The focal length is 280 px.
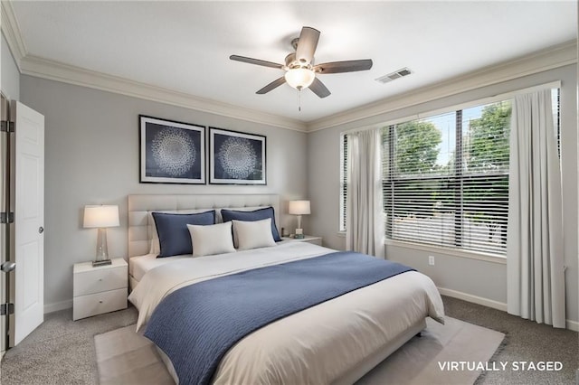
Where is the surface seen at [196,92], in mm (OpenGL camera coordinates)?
(-1249, 1347, -3758)

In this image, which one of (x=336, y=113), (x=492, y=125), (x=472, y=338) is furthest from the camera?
(x=336, y=113)

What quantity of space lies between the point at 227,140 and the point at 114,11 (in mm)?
2281

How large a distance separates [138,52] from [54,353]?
2721mm

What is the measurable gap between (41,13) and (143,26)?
2.38ft

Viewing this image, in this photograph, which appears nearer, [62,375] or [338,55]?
[62,375]

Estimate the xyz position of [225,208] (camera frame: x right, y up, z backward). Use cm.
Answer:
(-96, -24, -418)

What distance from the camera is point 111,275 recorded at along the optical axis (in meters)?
2.96

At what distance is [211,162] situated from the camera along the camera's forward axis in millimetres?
4117

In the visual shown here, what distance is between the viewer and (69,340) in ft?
7.97

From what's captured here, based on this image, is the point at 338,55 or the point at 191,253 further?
the point at 191,253

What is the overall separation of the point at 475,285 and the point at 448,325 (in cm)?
89

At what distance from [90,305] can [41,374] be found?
933mm

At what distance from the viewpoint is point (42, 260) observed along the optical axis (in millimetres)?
2680

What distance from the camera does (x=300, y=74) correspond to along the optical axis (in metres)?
2.29

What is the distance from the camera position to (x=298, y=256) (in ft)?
10.2

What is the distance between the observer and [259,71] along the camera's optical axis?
3.12 metres

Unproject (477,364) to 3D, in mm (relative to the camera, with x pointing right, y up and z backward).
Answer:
(1426, -1309, -2119)

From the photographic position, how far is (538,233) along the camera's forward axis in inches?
108

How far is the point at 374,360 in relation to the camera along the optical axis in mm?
1943

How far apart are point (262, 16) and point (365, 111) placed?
8.53 ft

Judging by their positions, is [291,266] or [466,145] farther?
[466,145]

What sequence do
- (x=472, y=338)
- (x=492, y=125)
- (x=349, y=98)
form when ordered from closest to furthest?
(x=472, y=338) < (x=492, y=125) < (x=349, y=98)
